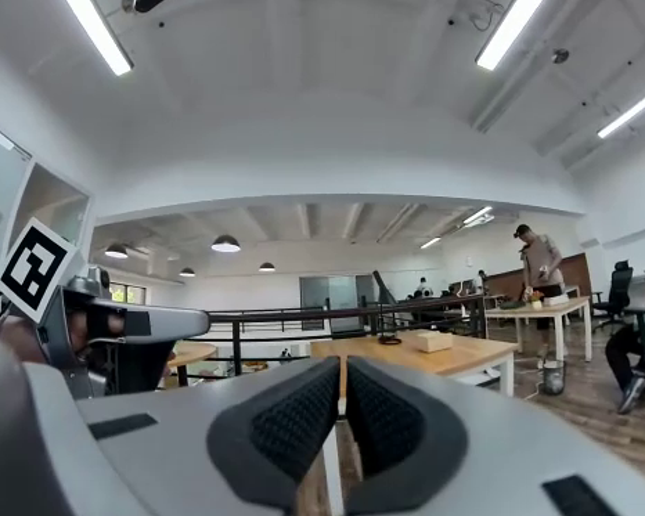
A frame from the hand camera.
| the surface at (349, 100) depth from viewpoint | 2.45 metres |
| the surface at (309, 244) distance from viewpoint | 7.25 metres |
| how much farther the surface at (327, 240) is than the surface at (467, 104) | 4.93 metres |
